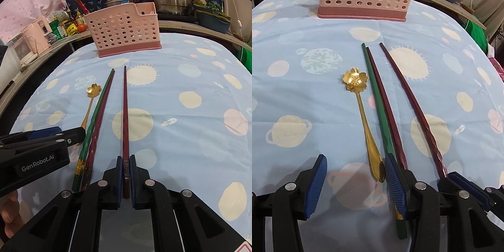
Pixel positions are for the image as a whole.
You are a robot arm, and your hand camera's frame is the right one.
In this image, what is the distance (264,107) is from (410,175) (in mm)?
150

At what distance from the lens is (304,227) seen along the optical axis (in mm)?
94

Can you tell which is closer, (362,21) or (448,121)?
(448,121)

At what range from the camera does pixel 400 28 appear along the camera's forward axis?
242mm

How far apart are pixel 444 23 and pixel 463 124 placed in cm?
34.8

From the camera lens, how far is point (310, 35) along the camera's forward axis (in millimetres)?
184

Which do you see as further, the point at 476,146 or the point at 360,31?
the point at 360,31

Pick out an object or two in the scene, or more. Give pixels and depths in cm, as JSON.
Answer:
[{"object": "gold flower spoon", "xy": [367, 130], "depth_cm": 14.4}, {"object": "green chopstick", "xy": [383, 115], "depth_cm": 15.4}, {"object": "light blue cloth", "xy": [256, 105], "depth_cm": 12.2}]

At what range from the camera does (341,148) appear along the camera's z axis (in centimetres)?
13.1

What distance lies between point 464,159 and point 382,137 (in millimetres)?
106

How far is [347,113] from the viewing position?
0.147 meters

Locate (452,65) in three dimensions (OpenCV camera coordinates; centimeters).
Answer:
(13.5, -10.3, 23.1)

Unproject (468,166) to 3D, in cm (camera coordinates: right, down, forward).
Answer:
(11.1, 4.9, 15.7)

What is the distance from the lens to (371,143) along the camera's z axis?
13.9 centimetres

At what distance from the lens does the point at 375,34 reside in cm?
21.5

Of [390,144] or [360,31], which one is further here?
[360,31]

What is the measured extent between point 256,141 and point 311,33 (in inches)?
6.99

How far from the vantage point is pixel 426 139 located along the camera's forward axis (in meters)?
0.156
